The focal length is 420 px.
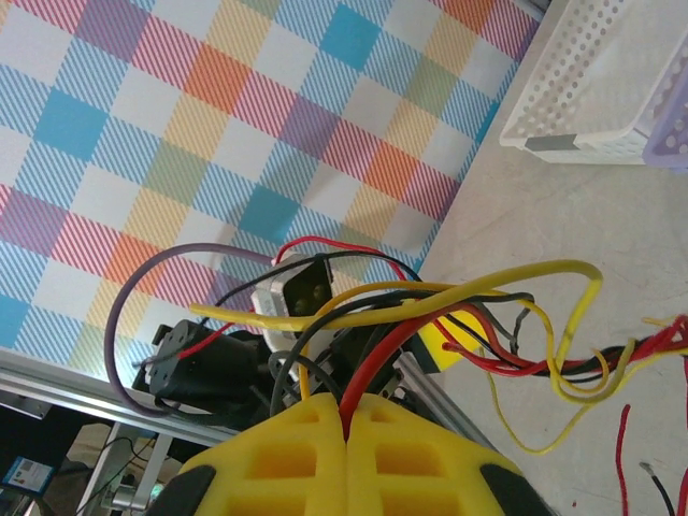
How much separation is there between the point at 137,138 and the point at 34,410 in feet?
1.894

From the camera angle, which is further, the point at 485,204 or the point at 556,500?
the point at 485,204

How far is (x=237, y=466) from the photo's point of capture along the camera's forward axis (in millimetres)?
64

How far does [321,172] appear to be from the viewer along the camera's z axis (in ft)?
2.558

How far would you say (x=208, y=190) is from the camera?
0.741 m

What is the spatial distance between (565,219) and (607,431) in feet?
0.819

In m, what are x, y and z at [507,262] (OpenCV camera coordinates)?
(0.232, 0.005, 0.577)

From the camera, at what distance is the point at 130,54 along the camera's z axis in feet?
2.220

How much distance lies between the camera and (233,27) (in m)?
0.703

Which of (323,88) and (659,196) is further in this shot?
(323,88)

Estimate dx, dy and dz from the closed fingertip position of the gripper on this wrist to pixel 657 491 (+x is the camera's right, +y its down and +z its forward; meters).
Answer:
(0.237, 0.139, 0.221)

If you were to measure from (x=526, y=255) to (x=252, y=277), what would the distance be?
0.473 metres

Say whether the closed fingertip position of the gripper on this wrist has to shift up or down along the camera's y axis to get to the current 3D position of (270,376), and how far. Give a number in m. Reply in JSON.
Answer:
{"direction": "down", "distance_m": 0.053}

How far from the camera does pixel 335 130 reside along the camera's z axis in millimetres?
772

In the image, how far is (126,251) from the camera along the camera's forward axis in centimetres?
72.9

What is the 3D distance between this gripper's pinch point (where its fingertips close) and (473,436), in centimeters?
47.8

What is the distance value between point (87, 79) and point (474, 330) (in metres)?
0.716

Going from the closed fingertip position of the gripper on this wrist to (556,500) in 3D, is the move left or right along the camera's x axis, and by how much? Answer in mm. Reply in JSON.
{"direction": "right", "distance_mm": 196}

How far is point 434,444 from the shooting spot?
70mm

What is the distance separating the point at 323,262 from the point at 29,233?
26.00 inches

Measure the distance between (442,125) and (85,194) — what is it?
65.3 centimetres

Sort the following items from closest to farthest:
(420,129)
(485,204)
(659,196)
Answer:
1. (659,196)
2. (485,204)
3. (420,129)

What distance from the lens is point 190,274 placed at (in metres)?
0.762

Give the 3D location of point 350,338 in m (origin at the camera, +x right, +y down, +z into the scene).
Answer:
(0.008, 0.052, 0.280)

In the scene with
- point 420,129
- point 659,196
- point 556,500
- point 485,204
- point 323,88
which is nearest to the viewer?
point 556,500

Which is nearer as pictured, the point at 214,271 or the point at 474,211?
the point at 474,211

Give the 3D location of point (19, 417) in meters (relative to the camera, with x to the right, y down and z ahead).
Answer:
(-0.621, 0.308, 0.814)
